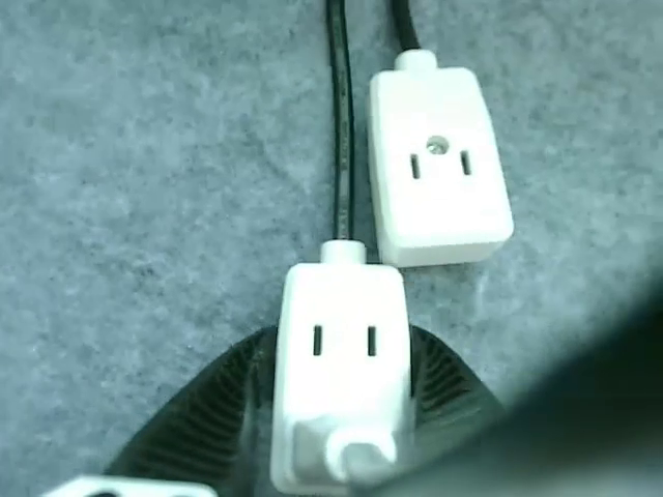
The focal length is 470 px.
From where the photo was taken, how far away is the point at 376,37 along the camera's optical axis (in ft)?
0.441

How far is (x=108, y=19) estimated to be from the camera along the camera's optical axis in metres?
0.138

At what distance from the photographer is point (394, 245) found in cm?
10.0

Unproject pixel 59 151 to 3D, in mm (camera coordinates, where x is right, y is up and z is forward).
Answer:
(-81, 27, 132)

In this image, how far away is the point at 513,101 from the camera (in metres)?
0.131

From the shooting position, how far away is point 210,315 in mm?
125

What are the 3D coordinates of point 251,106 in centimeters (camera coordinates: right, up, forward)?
(-2.7, 4.0, 13.3)

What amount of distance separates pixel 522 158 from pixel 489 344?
0.168 ft

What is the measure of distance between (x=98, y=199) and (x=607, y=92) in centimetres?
14.4

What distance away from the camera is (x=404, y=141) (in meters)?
0.103

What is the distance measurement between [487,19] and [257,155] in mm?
77

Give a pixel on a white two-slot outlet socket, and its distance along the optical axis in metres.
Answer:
[340, 310], 0.098 metres

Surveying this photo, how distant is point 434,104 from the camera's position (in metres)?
0.106

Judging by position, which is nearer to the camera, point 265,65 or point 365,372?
point 365,372

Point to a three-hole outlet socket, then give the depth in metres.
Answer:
[439,182], 0.100 metres

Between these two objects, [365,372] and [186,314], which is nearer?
[365,372]

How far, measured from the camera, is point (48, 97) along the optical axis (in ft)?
0.442
